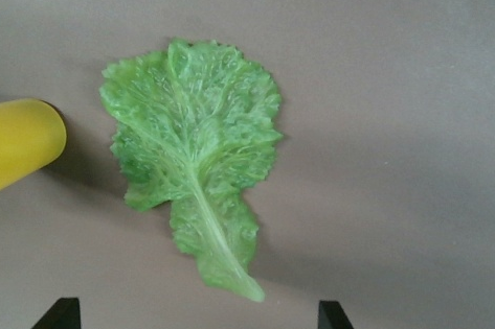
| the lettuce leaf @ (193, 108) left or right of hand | Left |
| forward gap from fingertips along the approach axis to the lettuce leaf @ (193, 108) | 10.4 cm |
